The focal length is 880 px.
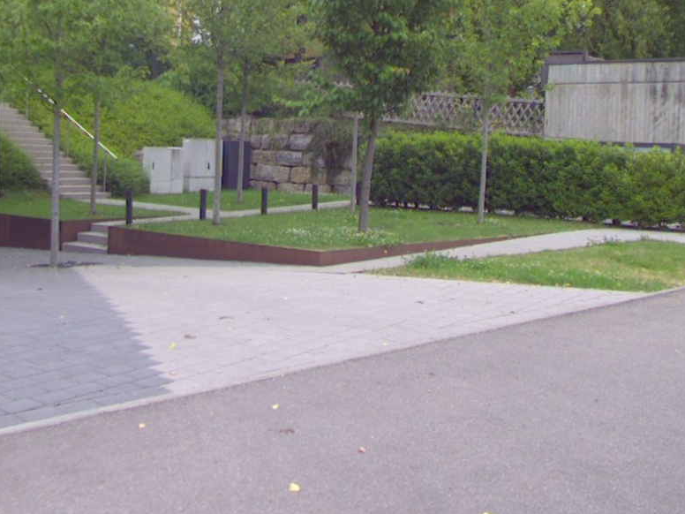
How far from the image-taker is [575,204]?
1855 centimetres

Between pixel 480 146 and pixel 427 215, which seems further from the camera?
pixel 480 146

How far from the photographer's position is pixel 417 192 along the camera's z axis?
796 inches

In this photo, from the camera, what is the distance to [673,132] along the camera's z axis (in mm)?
21334

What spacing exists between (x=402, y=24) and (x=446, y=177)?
8124mm

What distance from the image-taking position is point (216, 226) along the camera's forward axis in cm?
1384

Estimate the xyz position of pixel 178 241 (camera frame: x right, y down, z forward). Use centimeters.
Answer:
(-247, -21, 1305)

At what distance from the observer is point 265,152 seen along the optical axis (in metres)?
25.8

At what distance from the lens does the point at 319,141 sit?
24.9 metres

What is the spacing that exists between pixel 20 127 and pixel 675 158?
1467 cm

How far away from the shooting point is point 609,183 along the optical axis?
18.2 m

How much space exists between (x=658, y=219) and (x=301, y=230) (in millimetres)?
8006

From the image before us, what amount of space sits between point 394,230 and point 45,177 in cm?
937

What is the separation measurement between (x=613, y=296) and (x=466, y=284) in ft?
4.52

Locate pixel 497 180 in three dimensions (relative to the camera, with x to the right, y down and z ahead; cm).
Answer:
(322, -160, 1933)

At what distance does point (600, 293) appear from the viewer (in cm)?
937

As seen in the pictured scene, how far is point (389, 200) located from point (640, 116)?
6.16 meters

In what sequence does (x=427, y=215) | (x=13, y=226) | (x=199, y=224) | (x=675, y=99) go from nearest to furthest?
(x=199, y=224) < (x=13, y=226) < (x=427, y=215) < (x=675, y=99)

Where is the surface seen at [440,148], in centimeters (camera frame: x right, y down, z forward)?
(209, -232, 1974)

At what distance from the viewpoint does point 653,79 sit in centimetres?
2145

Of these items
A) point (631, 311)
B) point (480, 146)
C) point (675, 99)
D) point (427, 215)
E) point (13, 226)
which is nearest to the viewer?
point (631, 311)

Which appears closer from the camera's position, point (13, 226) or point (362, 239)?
point (362, 239)

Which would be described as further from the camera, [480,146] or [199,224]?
[480,146]
